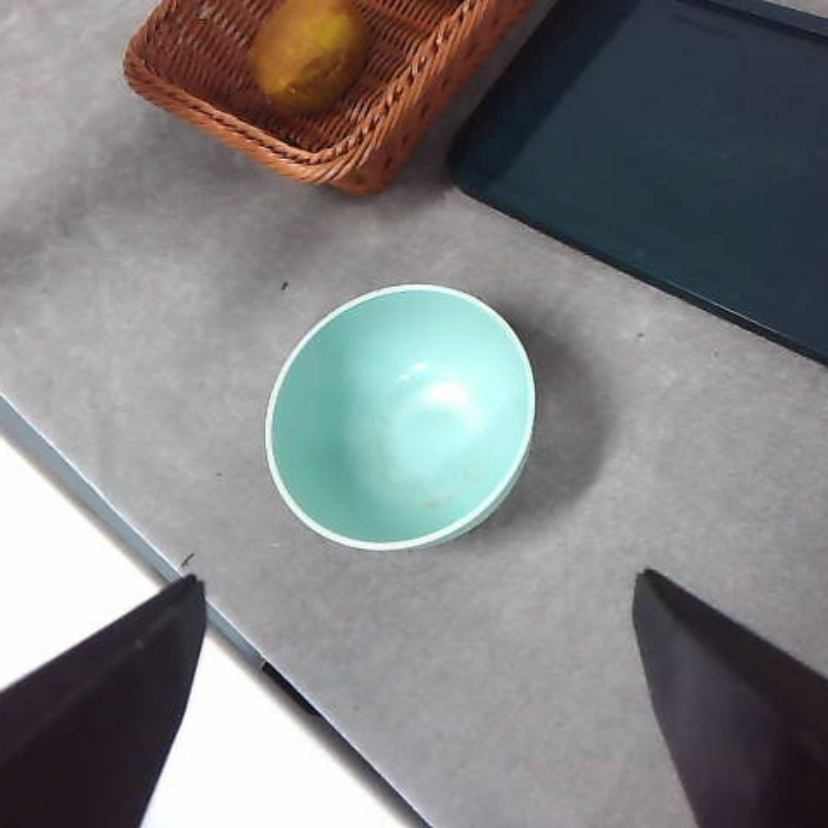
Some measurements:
Input: If a tool sits on the right side of the oval golden-brown fruit in the camera's view and pushes it sideways, will the oval golden-brown fruit move away from the gripper?
Output: yes
Input: Hand placement for shoving the oval golden-brown fruit away from the gripper: left or right side of it, from the camera's view?
Output: right
Input: Where should a robot be, left or right of the dark tray located at (752, 154), to pull it away from the side edge of the picture it's nearest?
Output: left
